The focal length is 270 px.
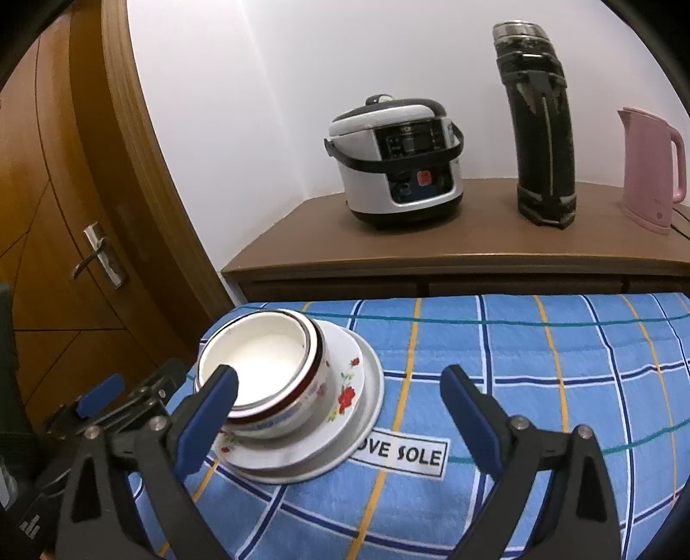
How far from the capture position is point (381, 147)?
0.320 m

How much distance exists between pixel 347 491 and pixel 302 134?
2.577 feet

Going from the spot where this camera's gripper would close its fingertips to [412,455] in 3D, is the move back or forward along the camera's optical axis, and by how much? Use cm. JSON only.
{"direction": "forward", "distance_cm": 5.0}

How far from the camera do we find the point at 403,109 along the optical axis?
0.936ft

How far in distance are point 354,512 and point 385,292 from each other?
294mm

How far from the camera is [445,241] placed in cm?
34.4

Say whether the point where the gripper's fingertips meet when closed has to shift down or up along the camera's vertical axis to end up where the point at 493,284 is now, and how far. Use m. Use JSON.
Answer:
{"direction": "up", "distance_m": 0.050}

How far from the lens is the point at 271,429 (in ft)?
0.569

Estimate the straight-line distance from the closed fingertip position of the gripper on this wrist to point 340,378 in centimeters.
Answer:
11.5

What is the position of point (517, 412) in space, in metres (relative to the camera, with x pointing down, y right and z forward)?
(0.102, 0.156, 0.172)

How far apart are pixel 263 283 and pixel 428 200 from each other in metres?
0.318

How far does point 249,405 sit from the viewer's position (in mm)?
167

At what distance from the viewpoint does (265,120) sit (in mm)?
572

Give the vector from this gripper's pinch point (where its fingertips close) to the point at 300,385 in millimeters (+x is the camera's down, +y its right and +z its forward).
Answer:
(27, -26, 46)

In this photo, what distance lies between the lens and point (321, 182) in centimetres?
72.8

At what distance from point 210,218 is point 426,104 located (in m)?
0.426

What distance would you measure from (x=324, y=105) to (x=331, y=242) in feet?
1.439

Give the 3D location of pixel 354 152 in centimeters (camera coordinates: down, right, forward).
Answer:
(-20.5, 2.5, 34.1)

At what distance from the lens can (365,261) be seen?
36.4 centimetres

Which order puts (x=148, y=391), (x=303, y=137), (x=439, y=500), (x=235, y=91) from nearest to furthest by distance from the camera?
(x=148, y=391), (x=439, y=500), (x=235, y=91), (x=303, y=137)

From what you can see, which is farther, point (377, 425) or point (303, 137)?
point (303, 137)

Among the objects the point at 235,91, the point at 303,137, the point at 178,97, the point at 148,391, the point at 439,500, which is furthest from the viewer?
the point at 303,137

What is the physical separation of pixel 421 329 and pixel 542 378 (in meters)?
0.147

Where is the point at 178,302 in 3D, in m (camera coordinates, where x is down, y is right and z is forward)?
(0.015, -0.327, 0.474)

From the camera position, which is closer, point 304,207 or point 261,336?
point 261,336

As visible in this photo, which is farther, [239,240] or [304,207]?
[304,207]

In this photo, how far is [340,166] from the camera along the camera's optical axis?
0.392 metres
